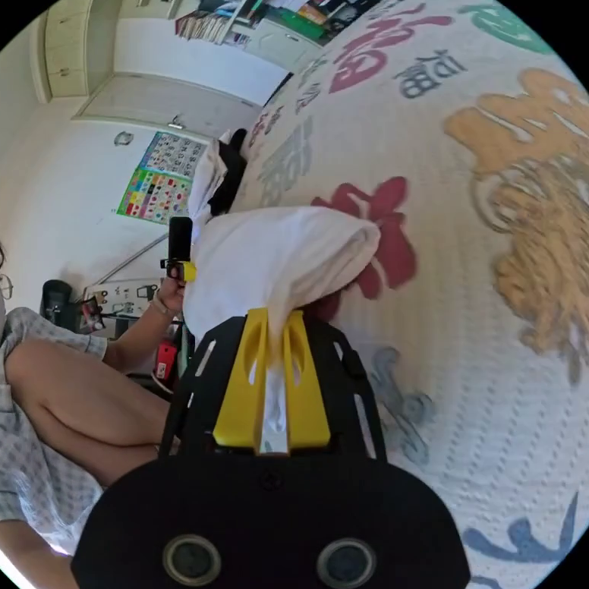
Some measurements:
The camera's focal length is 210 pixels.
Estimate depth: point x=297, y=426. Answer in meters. The camera is 0.059 m from point x=297, y=426.
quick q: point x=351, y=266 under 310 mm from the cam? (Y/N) Y
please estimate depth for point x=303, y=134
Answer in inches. Looks like 10.9 in.
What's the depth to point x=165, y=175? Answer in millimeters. Roughly 1700 mm.
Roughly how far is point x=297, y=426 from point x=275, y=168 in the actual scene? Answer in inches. My estimate is 15.1 in.
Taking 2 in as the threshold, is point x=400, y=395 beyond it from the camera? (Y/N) Y
